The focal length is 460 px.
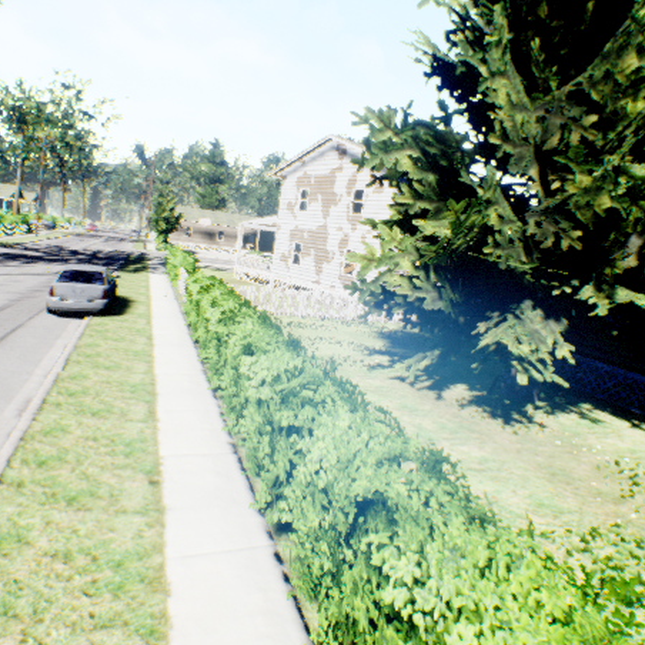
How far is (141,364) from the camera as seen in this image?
11.2m

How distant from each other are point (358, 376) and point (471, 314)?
3.55 meters

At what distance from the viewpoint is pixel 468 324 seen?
1284cm

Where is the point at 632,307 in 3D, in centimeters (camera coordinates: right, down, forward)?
(730, -41, 1079)

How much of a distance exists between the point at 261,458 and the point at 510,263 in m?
6.43

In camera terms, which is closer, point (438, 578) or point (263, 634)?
point (438, 578)

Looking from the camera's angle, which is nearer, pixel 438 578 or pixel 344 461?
pixel 438 578

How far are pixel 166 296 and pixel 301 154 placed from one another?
43.2ft

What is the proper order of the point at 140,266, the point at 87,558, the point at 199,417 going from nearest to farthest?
the point at 87,558 → the point at 199,417 → the point at 140,266

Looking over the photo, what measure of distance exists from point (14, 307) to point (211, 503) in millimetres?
13709

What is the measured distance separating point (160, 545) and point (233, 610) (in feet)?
3.84

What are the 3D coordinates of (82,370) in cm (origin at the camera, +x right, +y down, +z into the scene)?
(-531, 99, 1024)

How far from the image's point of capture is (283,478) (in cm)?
562

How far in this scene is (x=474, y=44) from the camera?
11.4m

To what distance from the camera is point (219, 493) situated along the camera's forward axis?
6.35 m

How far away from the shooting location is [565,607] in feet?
8.91

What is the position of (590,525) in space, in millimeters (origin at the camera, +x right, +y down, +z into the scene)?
(3879, 2894, 7015)

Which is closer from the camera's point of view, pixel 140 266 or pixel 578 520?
pixel 578 520

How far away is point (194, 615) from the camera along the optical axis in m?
4.41

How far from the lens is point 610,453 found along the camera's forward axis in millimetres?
9928

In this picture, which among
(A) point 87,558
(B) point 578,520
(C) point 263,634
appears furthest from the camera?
(B) point 578,520

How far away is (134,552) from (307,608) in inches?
74.1

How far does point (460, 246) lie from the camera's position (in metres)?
9.57
